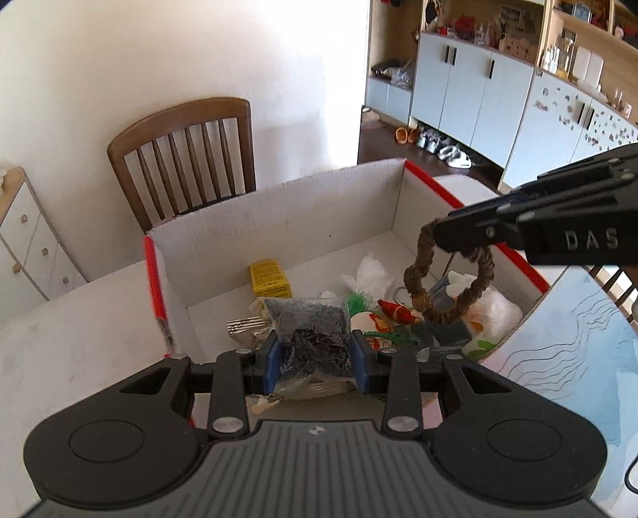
Input: distance from the surface at x=495, y=232 to the surface at x=392, y=46?
Output: 321 centimetres
Input: At what distance from the camera does the surface at x=493, y=165 appear?
Output: 197 centimetres
Input: camera to the surface at x=392, y=46 distance pls
Output: 234 centimetres
Input: What depth would a depth sensor at the camera report for the surface at x=351, y=73?
Output: 99 centimetres
Input: Would you say the surface at x=495, y=232 sits under 6 centimetres away from the camera?
Output: no
